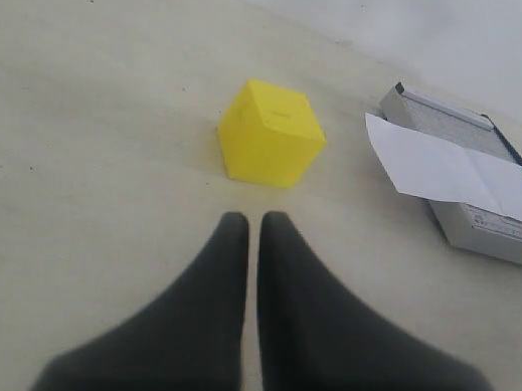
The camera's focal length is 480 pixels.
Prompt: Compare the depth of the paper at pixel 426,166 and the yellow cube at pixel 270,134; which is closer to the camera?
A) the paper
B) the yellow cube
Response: B)

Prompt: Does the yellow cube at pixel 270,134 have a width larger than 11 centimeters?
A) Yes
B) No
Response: B)

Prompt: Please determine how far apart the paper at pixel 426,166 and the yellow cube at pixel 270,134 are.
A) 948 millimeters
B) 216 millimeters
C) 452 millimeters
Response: B)

